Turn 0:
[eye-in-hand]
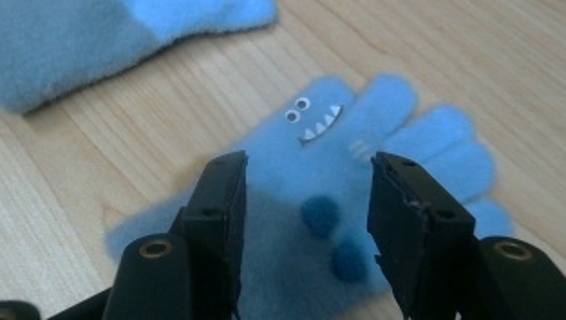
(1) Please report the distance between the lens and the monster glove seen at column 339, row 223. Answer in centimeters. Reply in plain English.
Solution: The distance between the lens and the monster glove seen at column 339, row 223 is 12.2 cm.
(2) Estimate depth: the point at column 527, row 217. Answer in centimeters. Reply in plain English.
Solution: The distance between the lens and the point at column 527, row 217 is 14.6 cm.
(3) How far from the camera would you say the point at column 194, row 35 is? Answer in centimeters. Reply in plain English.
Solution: The camera sees the point at column 194, row 35 at a depth of 16.8 cm.
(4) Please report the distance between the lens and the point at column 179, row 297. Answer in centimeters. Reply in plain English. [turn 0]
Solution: The distance between the camera and the point at column 179, row 297 comes out to 5.8 cm.
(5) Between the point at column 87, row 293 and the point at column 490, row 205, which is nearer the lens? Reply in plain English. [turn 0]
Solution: Depth-wise, of the point at column 490, row 205 and the point at column 87, row 293, the nearer is the point at column 87, row 293.
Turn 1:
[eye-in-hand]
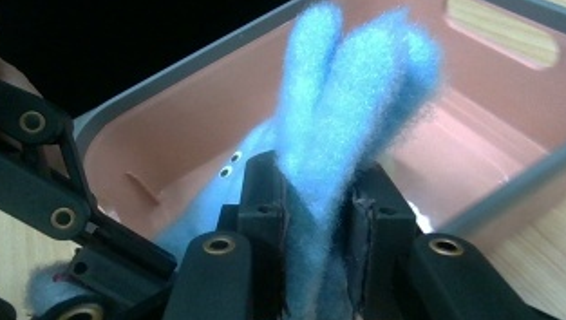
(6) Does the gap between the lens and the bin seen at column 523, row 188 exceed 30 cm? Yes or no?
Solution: no
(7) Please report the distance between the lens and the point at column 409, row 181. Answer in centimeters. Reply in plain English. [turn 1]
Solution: The scene depth at the point at column 409, row 181 is 26.4 cm.
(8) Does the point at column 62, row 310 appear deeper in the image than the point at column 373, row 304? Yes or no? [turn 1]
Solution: no
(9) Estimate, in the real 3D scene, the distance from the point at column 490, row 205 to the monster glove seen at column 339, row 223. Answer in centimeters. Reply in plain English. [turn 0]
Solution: The point at column 490, row 205 and the monster glove seen at column 339, row 223 sit about 6.2 cm from each other.
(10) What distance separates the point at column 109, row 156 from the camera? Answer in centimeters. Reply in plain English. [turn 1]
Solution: The point at column 109, row 156 sits 25.9 cm from the camera.
